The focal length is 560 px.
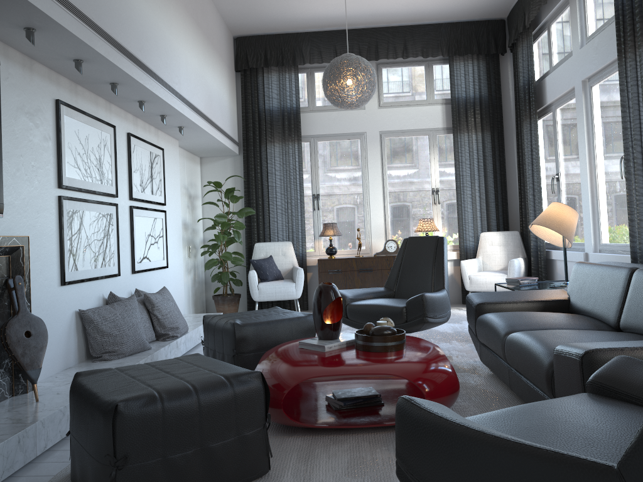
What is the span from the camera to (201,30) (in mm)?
5172

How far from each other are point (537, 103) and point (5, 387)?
540 centimetres

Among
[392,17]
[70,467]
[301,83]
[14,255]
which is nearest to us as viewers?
[70,467]

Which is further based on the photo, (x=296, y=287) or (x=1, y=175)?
(x=296, y=287)

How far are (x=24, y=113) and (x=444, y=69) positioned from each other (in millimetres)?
4965

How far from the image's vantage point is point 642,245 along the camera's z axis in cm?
367

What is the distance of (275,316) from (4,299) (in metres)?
1.48

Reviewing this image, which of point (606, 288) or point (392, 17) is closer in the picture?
point (606, 288)

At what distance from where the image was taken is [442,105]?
21.7 ft

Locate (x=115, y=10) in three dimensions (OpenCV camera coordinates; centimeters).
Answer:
(-119, -120, 322)

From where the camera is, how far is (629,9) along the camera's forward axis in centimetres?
371

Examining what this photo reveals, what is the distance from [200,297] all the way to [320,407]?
404 cm

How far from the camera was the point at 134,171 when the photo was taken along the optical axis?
435 cm

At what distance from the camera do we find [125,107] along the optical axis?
4174 mm

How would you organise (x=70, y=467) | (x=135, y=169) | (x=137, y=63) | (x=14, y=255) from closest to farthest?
(x=70, y=467)
(x=14, y=255)
(x=137, y=63)
(x=135, y=169)

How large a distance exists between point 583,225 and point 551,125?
1306 millimetres

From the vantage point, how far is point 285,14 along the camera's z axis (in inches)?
240

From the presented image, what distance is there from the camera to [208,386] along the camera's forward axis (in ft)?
6.14

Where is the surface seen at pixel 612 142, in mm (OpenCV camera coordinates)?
(2302, -606, 4401)

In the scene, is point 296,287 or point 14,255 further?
point 296,287

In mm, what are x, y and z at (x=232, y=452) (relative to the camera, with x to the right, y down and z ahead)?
(-300, 792, 1880)

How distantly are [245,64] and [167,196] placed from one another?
224 centimetres

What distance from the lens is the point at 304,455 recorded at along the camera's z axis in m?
2.14
